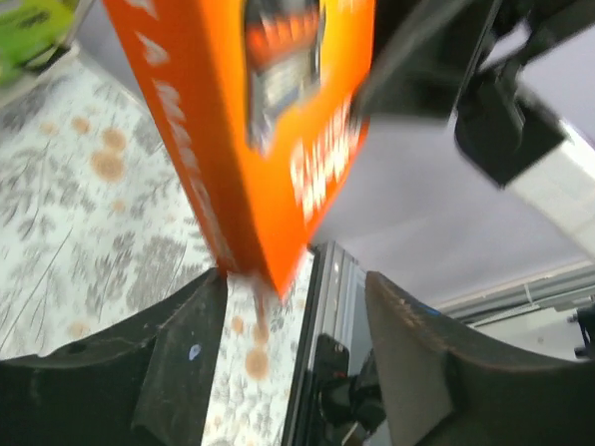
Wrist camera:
[request] Say the depth of the surface at <507, 261>. In mm, please.
[reply] 709 mm
[request] Is the surface at <565, 241> located more distant from the camera compared to the surface at <273, 322>? (Y/N)
[reply] Y
[request] How far from the camera would you say the surface at <376, 306> is (mm)?
[reply] 124 mm
